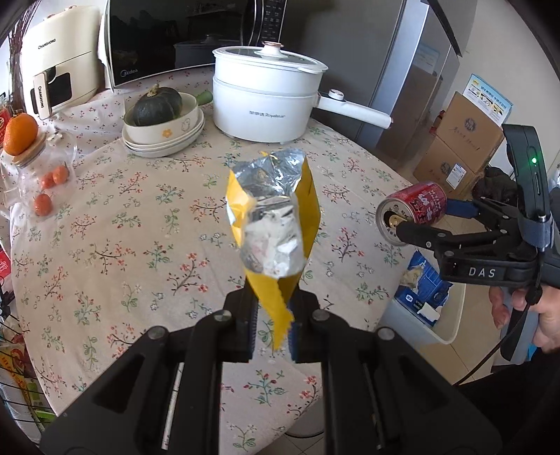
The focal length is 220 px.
Of point [89, 190] and point [418, 116], the one nearer the lens is point [89, 190].
The distance from the camera to point [221, 161] is 36.3 cm.
Measured point to point, point [418, 116] and point [322, 61] are 47.2 cm apart.
As the crow flies, point [454, 261] to point [261, 287] is 12.0 cm.
In camera coordinates, point [261, 287] has a depth of 7.0 cm.
The distance separating point [221, 161] and point [89, 190] is roughly 25.4 cm.
The scene depth at point [454, 261] is 9.6 cm.
Along the camera's viewing axis, point [322, 61] is 55.3 cm out.
